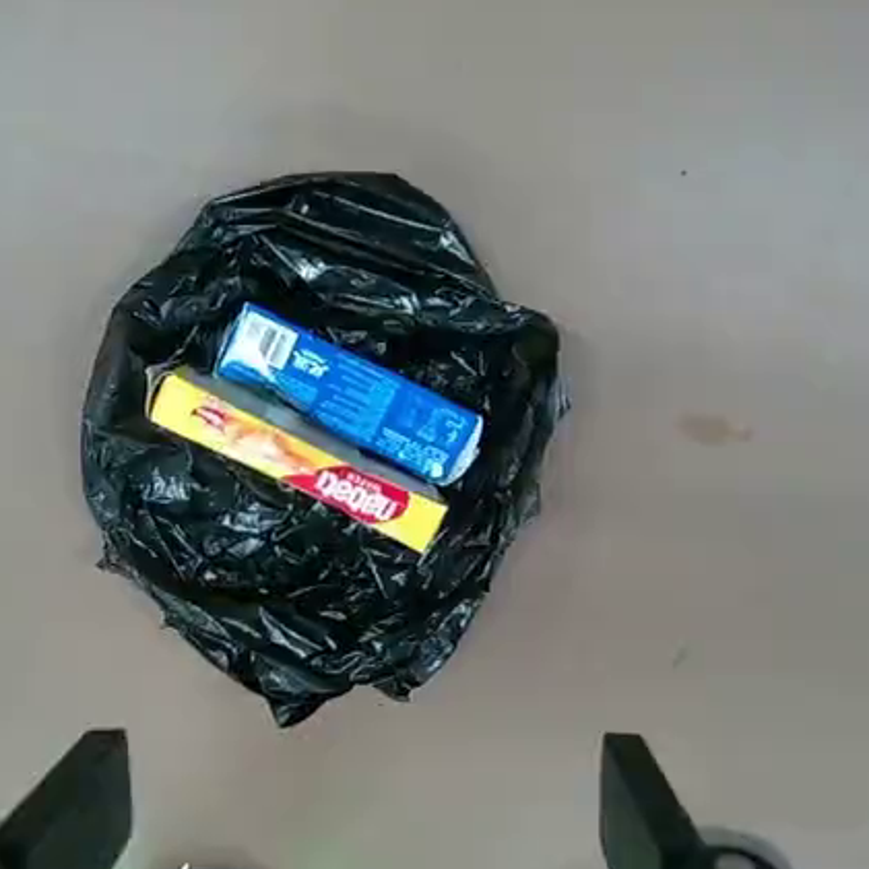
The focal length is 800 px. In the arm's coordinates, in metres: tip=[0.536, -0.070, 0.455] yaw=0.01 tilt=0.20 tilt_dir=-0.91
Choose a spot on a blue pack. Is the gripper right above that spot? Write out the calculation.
Blue pack: pixel (347, 397)
Spot straight below the gripper: (336, 397)
Error right in the image ≈ 0.007 m
Error up in the image ≈ -0.001 m
Image right, in the arm's axes = (cos(yaw), sin(yaw)) = (cos(0.01), sin(0.01)) = (1.000, 0.010)
Image up, in the arm's axes = (-sin(yaw), cos(yaw)) = (-0.010, 1.000)
Move = error right * image right + error up * image up = 0.007 * (1.000, 0.010) + (-0.001) * (-0.010, 1.000) = (0.007, -0.001) m
New position = tip + move = (0.536, -0.070) + (0.007, -0.001) = (0.543, -0.071) m
Distance to move = sqrt(0.007^2 + (-0.001)^2) = 0.007 m
Lined up (within 0.02 m)? 0.007 < 0.02, so yes
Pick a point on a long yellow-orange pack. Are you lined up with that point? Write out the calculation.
Long yellow-orange pack: pixel (296, 461)
Spot straight below the gripper: (336, 397)
Error right in the image ≈ -0.027 m
Error up in the image ≈ -0.035 m
Image right, in the arm's axes = (cos(yaw), sin(yaw)) = (cos(0.01), sin(0.01)) = (1.000, 0.010)
Image up, in the arm's axes = (-sin(yaw), cos(yaw)) = (-0.010, 1.000)
Move = error right * image right + error up * image up = -0.027 * (1.000, 0.010) + (-0.035) * (-0.010, 1.000) = (-0.027, -0.035) m
New position = tip + move = (0.536, -0.070) + (-0.027, -0.035) = (0.509, -0.105) m
Distance to move = sqrt((-0.027)^2 + (-0.035)^2) = 0.044 m
Lined up (within 0.02 m)? 0.044 >= 0.02, so no
